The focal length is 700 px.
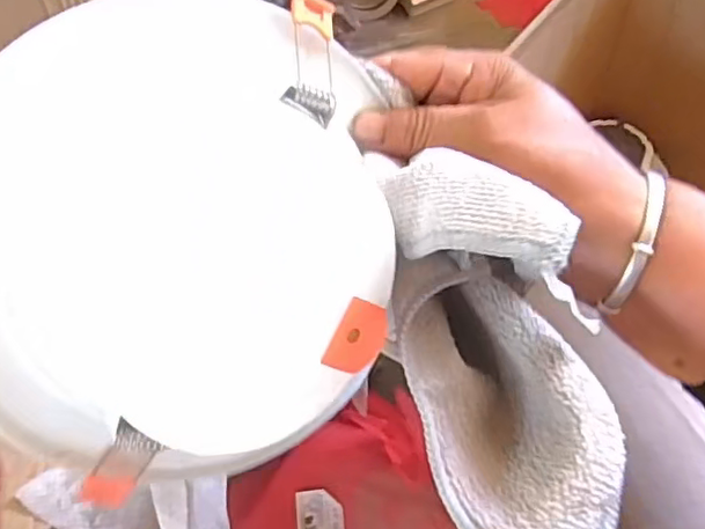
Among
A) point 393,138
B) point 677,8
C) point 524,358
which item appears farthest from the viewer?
point 677,8

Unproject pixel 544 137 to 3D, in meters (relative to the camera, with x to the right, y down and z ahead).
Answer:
(0.074, -0.049, 0.263)

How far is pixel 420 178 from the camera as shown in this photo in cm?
23.1

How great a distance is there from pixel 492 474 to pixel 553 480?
0.025m

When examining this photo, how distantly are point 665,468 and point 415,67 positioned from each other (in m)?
0.277

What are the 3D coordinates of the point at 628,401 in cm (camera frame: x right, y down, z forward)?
(16.1, 7.9, 41.2)

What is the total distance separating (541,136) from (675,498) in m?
0.253

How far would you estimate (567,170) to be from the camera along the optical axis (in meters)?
0.262

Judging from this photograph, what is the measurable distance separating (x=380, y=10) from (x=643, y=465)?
3.651 ft

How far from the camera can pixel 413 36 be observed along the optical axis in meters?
1.332

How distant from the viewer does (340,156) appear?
28.0 cm

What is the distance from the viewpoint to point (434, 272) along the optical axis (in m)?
0.253

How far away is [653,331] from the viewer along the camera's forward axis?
28.6 cm

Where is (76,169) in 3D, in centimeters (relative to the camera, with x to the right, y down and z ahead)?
(-9.8, -3.5, 25.1)

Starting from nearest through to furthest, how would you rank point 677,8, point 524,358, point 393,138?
point 524,358
point 393,138
point 677,8

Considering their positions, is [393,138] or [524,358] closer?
[524,358]

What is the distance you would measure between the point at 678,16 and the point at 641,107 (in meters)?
0.148

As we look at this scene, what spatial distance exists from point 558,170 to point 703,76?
772 millimetres

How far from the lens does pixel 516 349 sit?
0.253m

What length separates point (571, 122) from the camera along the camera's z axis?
27.0 cm

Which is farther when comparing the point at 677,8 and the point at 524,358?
the point at 677,8

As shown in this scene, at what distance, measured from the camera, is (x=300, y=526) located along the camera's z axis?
84.2cm
